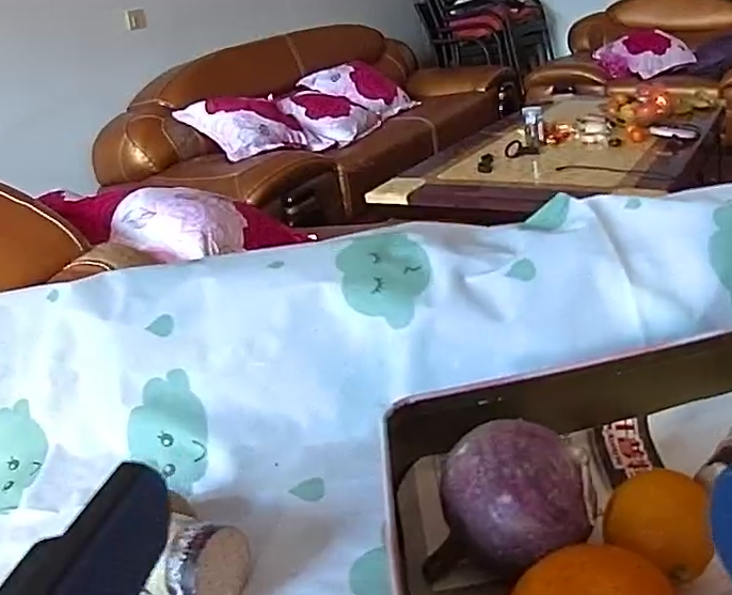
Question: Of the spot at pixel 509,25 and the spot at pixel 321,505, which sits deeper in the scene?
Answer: the spot at pixel 509,25

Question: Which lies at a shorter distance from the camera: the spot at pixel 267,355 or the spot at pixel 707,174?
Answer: the spot at pixel 267,355

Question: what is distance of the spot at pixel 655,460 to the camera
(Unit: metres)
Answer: roughly 0.226 m

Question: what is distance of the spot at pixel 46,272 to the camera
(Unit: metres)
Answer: roughly 1.086 m

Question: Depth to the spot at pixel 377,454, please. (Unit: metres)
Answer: roughly 0.269 m

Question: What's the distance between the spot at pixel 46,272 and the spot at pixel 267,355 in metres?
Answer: roughly 0.959 m

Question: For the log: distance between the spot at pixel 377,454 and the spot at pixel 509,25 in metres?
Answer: roughly 3.938 m

